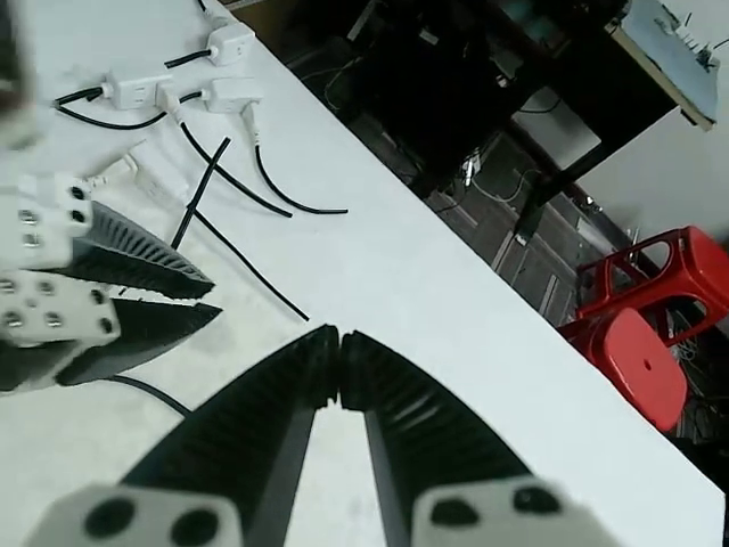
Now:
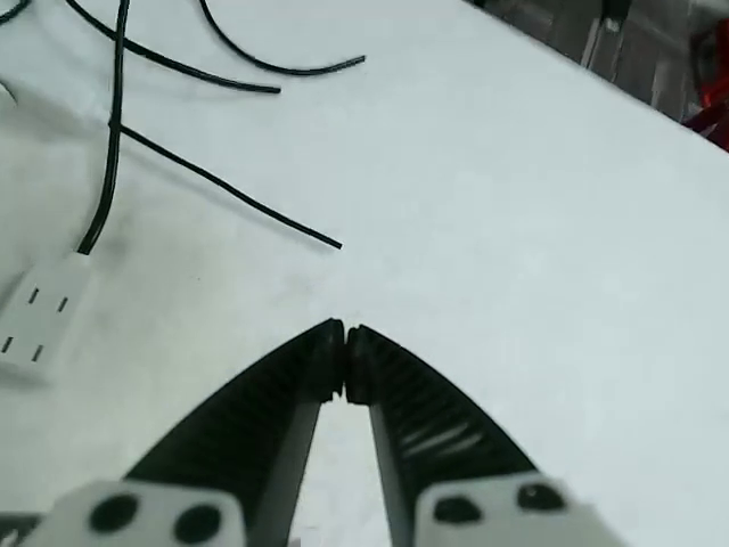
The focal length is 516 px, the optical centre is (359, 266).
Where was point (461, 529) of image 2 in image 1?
on the gripper
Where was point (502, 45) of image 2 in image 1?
[432, 228]
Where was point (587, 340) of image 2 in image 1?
hidden
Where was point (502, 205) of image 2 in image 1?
[414, 324]
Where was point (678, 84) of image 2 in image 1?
[564, 300]
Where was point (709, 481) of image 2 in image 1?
out of view
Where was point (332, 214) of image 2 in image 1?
[307, 299]
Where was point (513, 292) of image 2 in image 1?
hidden
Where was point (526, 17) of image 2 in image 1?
[455, 218]
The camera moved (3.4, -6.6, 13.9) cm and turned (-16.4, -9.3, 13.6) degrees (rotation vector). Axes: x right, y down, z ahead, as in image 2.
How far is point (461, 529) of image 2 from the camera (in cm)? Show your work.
Same point in image 1: it moves with the camera, so can't triangulate
Estimated depth ≈ 7.2 cm
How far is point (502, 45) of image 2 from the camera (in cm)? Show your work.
Same point in image 1: (432, 228)
Lens distortion: small
Without the rotation = (432, 228) rotated by (16.4, 9.3, -13.6) degrees = (497, 39)
Disparity in y = 39 − 45 = -6 px, too small to triangulate
Estimated depth ≈ 35.6 cm
